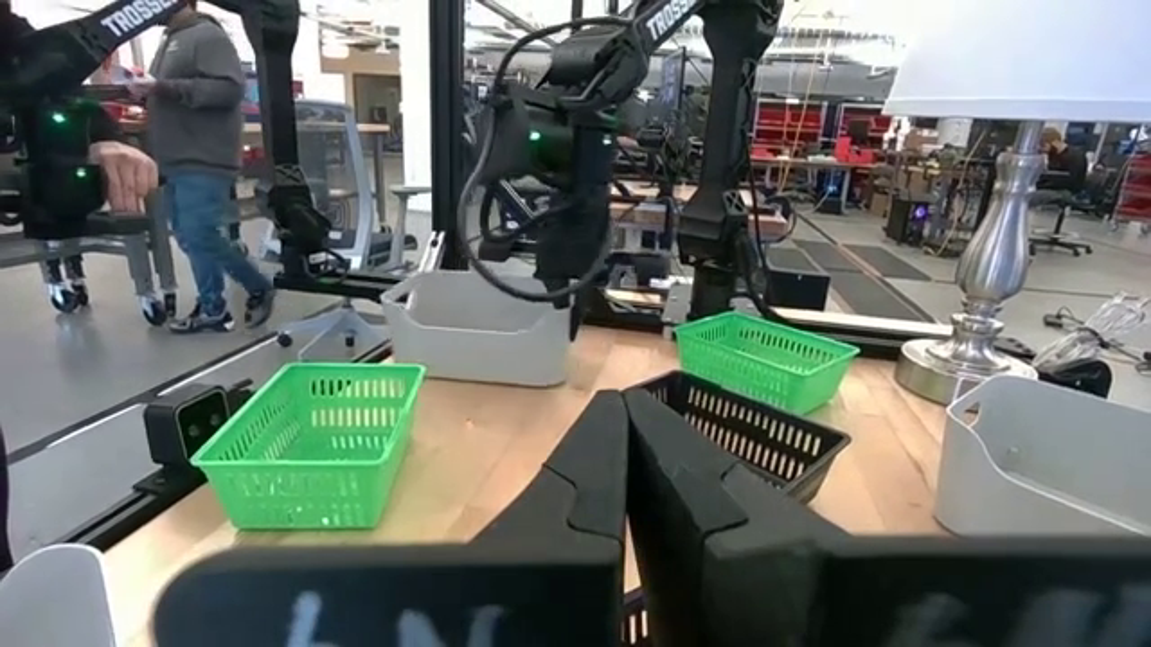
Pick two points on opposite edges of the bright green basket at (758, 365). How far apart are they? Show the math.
Real size ≈ 16.2 cm
Edge pixels: (677, 331), (838, 384)
Apparent size = √((838 - 677)² + (384 - 331)²) = 169 px
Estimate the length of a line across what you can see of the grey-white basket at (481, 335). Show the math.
Real size ≈ 18.3 cm
Edge pixels: (387, 319), (568, 335)
Apparent size = √((568 - 387)² + (335 - 319)²) = 182 px
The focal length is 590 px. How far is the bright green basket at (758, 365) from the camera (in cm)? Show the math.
Depth = focal length × real size / apparent size = 590 × 16.2 / 169 = 56.6 cm
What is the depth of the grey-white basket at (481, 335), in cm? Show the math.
Depth = focal length × real size / apparent size = 590 × 18.3 / 182 = 59.3 cm
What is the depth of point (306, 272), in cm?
86.2
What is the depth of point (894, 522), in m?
0.404
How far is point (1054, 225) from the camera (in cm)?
426.0
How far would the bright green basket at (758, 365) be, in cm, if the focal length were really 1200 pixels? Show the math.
Depth = focal length × real size / apparent size = 1200 × 16.2 / 169 = 115.0 cm
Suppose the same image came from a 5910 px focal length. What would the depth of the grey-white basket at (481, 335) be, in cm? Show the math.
Depth = focal length × real size / apparent size = 5910 × 18.3 / 182 = 594.2 cm
